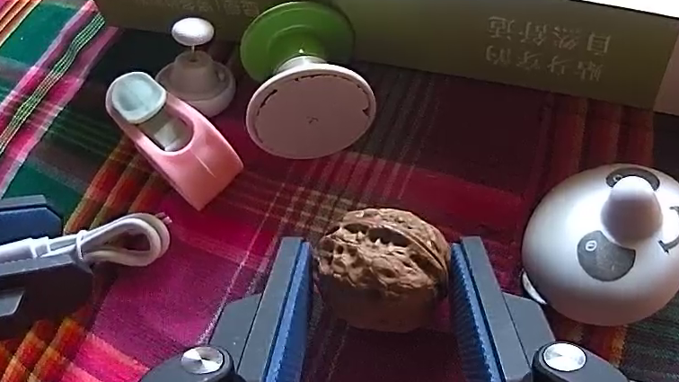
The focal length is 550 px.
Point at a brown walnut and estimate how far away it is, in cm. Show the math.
Position in the image: (382, 265)
Opposite edges: (316, 265), (447, 274)
Size in the image = √((447 - 316)² + (274 - 265)²) = 131 px
Physical size ≈ 2.7 cm
Depth = focal length × physical size / size in the image = 550 × 2.7 / 131 = 11.3 cm
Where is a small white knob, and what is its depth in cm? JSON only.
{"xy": [196, 75], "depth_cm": 15.8}
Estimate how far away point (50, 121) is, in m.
0.180
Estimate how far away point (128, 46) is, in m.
0.200
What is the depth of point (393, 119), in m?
0.160
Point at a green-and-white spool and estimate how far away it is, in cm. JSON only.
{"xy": [301, 88], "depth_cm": 13.3}
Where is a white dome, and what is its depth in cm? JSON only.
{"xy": [609, 245], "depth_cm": 10.5}
